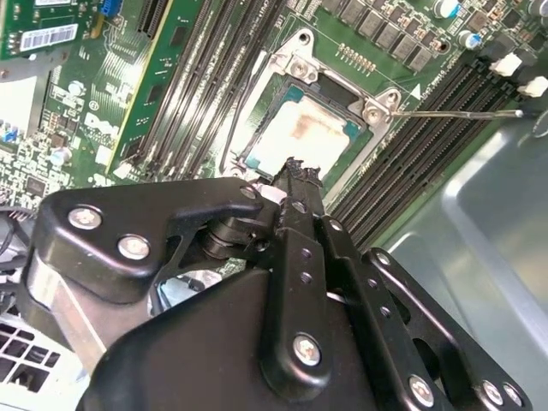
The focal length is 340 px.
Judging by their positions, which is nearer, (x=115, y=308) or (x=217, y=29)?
(x=115, y=308)

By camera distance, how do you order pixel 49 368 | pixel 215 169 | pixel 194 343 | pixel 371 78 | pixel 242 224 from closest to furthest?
pixel 194 343
pixel 242 224
pixel 371 78
pixel 215 169
pixel 49 368

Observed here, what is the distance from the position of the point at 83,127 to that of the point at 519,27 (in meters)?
0.233

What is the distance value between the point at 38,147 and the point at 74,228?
175 mm

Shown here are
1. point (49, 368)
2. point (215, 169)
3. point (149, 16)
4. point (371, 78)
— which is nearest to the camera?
point (149, 16)

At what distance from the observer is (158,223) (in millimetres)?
79

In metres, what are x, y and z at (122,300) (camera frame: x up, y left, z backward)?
(-0.019, 0.030, -0.067)

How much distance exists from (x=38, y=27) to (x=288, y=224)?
11.1cm

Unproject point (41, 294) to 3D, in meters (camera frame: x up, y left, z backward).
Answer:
(-0.019, 0.048, -0.070)

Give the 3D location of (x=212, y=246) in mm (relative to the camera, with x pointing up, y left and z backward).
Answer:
(-13, 19, -108)

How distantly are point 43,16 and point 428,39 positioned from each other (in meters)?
0.163

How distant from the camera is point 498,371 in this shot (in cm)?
8.9

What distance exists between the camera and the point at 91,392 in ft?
0.163

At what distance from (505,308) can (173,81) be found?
189 millimetres

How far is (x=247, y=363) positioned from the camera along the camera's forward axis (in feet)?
0.201

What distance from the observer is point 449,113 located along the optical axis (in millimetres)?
182

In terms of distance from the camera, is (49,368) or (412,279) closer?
(412,279)

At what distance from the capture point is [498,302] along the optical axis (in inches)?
5.80

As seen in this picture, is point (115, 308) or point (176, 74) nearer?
point (115, 308)

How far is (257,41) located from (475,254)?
0.499 feet

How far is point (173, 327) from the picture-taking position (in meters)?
0.061

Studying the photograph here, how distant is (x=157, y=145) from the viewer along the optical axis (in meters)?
0.196

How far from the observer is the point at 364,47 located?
167 mm
